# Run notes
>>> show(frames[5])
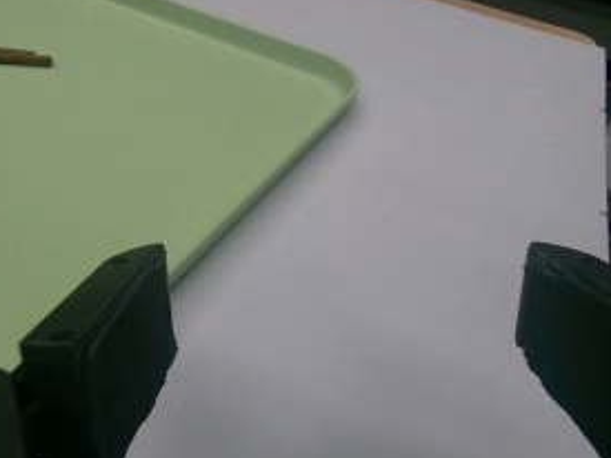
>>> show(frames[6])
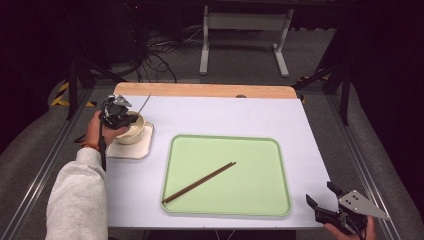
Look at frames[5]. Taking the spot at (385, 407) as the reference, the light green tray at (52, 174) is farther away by 2.1 in.
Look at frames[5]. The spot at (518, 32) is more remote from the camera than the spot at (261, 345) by 9.8 in.
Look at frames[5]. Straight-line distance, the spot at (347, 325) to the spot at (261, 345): 1.3 in.
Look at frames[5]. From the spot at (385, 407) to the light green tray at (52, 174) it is 6.5 in.
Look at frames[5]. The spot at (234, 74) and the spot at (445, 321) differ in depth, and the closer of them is the spot at (445, 321).
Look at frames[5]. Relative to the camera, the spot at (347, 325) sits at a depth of 6.9 in.
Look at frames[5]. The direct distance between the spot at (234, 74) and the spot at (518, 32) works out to 10.4 in.
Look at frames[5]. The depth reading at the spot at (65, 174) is 8.2 in.
